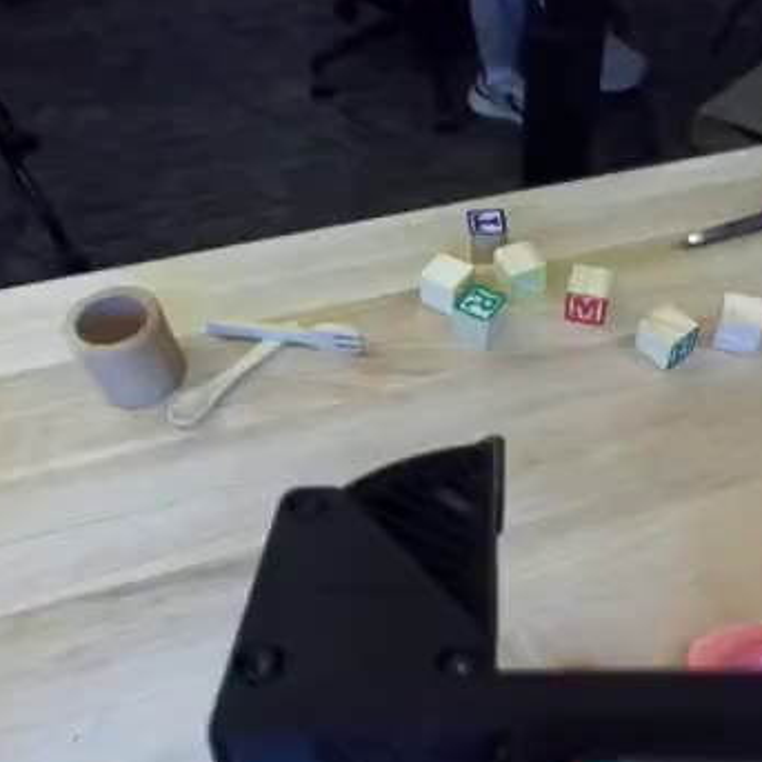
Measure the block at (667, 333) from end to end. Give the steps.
Physical size ≈ 4.0 cm
Edge pixels: (648, 357), (685, 313)
Apparent size = √((685 − 648)² + (357 − 313)²) = 57 px
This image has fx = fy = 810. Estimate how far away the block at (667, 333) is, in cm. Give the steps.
Depth = focal length × physical size / apparent size = 810 × 4.0 / 57 = 56.8 cm
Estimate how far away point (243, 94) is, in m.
1.87
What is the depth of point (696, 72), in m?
1.94
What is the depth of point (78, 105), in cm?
184.1
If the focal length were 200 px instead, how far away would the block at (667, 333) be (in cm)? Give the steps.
Depth = focal length × physical size / apparent size = 200 × 4.0 / 57 = 14.0 cm
